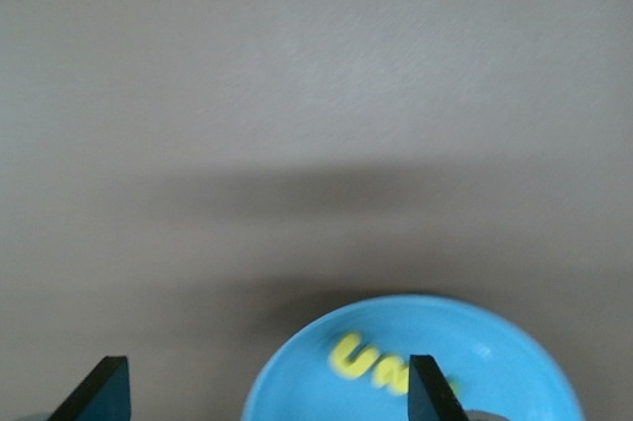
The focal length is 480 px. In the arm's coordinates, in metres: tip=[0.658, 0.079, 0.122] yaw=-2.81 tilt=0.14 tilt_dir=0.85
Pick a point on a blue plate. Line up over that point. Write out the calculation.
Blue plate: at (327, 400)
Where the gripper would land: (309, 255)
Error right in the image ≈ 0.011 m
Error up in the image ≈ -0.091 m
Image right, in the arm's axes = (cos(yaw), sin(yaw)) = (cos(-2.81), sin(-2.81)) = (-0.946, -0.326)
Image up, in the arm's axes = (-sin(yaw), cos(yaw)) = (0.326, -0.946)
Move = error right × image right + error up × image up = 0.011 × (-0.946, -0.326) + (-0.091) × (0.326, -0.946) = (-0.040, 0.082) m
New position = tip + move = (0.658, 0.079) + (-0.040, 0.082) = (0.618, 0.161) m
Length of the move = √((-0.040)² + 0.082²) = 0.091 m
Lined up to begin with (within 0.02 m)? 0.091 ≥ 0.02, so no
